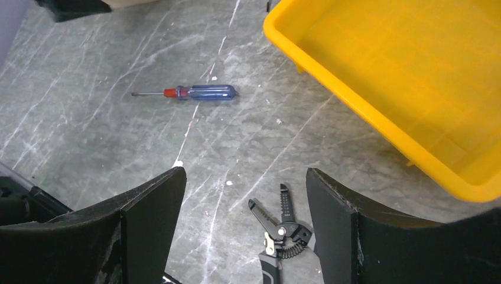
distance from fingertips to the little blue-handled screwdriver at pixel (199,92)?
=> 0.211 metres
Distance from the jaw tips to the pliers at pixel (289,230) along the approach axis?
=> 0.020 metres
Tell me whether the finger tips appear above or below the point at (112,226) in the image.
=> above
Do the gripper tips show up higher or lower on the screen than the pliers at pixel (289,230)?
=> higher
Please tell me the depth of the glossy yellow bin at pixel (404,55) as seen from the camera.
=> 0.270 metres
